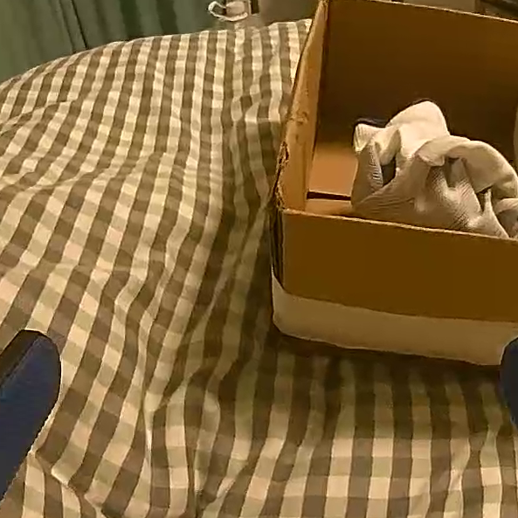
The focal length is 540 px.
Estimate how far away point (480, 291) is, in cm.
21.2
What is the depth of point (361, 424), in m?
0.236
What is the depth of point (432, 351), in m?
0.247
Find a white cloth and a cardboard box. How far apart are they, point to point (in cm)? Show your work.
White cloth: at (423, 175), depth ≈ 23.0 cm
Cardboard box: at (350, 281), depth ≈ 22.4 cm
Difference in the image plane ≈ 5.6 cm
Depth difference = 23.0 - 22.4 = 0.6 cm
Distance = sqrt(difference in the image plane^2 + depth difference^2) = sqrt(5.6^2 + 0.6^2) = 5.6 cm
